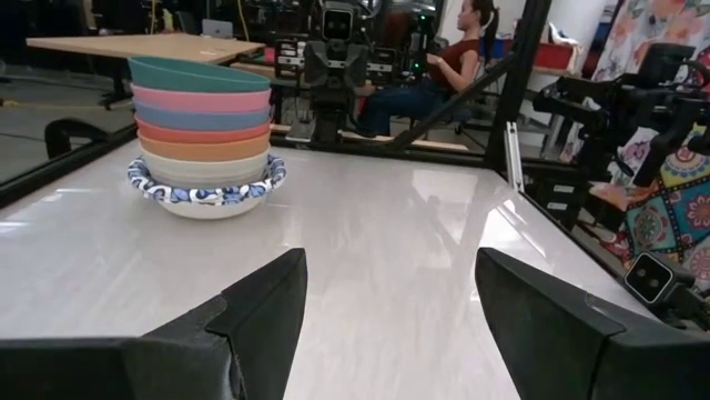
Figure out whether the green bowl seen at (163, 73) lies left or right of the hand. Left
Please report the left/right offset of the orange bowl seen at (235, 150) from the gripper. Report lengths in centimetres. Left by 15.6 cm
How far is the blue-patterned bowl seen at (217, 203) in front of your fingers, counting only the direction they point? Report lengths in centimetres. 30.5 cm
distance left right from fingers to the blue-patterned bowl seen at (217, 203)? Report lengths in centimetres. Left by 17.9 cm
What is the forward (approach-axis) distance from the jaw tips to the orange bowl seen at (235, 150)? Report lengths in centimetres. 32.2 cm
